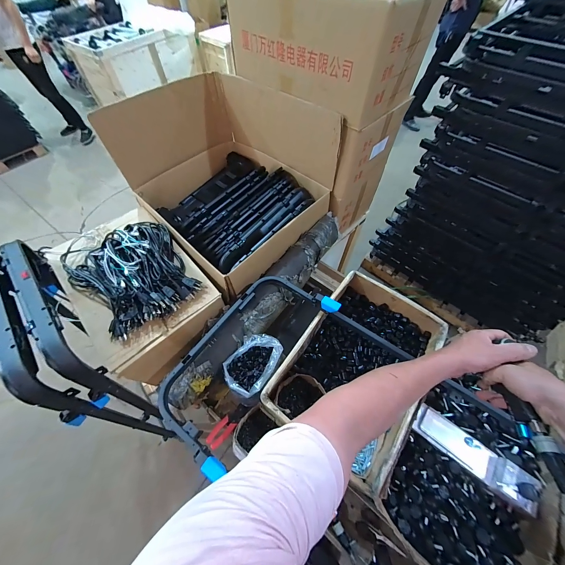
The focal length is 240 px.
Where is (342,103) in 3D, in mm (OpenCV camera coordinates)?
(174, -519, 693)

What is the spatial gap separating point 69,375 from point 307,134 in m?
0.979

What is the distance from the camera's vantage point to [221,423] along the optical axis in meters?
0.752

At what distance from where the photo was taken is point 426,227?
1.544 m

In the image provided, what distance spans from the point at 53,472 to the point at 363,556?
1.636 meters

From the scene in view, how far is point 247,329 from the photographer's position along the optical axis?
0.737 meters

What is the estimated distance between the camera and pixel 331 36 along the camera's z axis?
60.5 cm

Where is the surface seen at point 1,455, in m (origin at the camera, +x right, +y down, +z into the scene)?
(-1.570, 0.966, 1.334)

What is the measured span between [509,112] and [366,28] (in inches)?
28.29

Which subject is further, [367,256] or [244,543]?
[367,256]

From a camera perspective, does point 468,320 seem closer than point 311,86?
No

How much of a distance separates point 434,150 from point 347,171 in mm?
598

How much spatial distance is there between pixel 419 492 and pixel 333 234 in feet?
2.705

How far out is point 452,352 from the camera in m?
0.451

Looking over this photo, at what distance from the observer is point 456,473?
2.069 ft

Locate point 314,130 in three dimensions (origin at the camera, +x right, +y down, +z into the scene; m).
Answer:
(0.110, -0.519, 0.815)

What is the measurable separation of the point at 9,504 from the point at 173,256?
1.646 metres

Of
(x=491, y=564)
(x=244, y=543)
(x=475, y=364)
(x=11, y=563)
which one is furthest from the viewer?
(x=11, y=563)

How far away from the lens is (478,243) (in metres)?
1.300

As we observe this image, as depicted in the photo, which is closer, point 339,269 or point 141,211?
point 141,211

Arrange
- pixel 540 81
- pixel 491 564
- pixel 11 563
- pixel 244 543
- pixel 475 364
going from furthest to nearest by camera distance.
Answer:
1. pixel 11 563
2. pixel 540 81
3. pixel 491 564
4. pixel 475 364
5. pixel 244 543

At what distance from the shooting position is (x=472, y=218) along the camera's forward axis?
1.272 m

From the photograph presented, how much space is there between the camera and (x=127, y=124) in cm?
80.2
